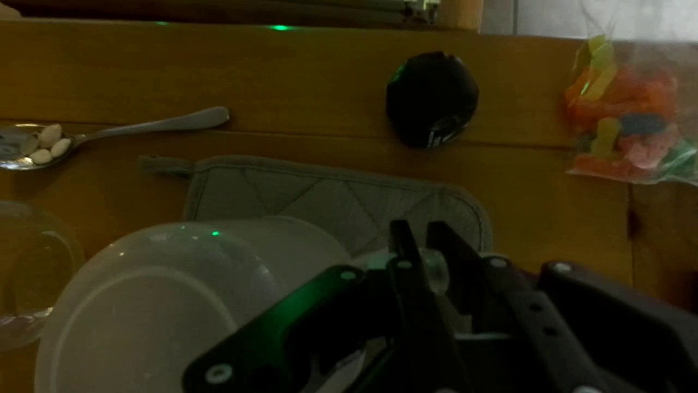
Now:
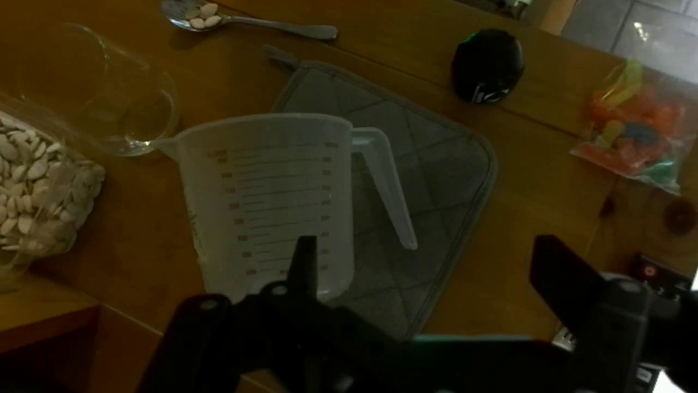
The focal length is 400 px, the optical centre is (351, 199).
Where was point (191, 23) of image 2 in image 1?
[32, 159]
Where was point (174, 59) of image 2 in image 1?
[25, 213]
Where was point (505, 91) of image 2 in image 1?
[465, 126]
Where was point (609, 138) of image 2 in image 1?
[608, 142]
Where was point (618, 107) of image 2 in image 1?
[602, 100]
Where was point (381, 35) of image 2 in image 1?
[286, 99]
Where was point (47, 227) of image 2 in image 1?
out of view
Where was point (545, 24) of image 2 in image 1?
[463, 16]
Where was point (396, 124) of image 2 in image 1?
[343, 206]
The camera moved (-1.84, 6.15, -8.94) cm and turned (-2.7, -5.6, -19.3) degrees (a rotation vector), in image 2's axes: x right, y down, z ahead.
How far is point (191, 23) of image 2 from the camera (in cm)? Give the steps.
In image 1: (32, 159)
Lens distortion: small
Without the rotation = (32, 159) rotated by (2.7, 5.6, 19.3) degrees = (119, 52)
Parallax in x = 119 - 191 = -72 px
Pixels from centre = 119 - 351 = -232 px
Depth = (focal length × move right - pixels from centre × move ahead) / parallax = (400 × (-1.84) - (-232) × (-8.94)) / (-72) = (-736 - 2074.08) / (-72) = -2810.08 / (-72) = 39.0 cm
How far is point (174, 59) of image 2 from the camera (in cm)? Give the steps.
In image 1: (25, 213)
Lens distortion: small
Without the rotation = (25, 213) rotated by (2.7, 5.6, 19.3) degrees = (99, 99)
Parallax in x = 99 - 174 = -75 px
Pixels from centre = 99 - 351 = -252 px
Depth = (focal length × move right - pixels from centre × move ahead) / parallax = (400 × (-1.84) - (-252) × (-8.94)) / (-75) = (-736 - 2252.88) / (-75) = -2988.88 / (-75) = 39.9 cm
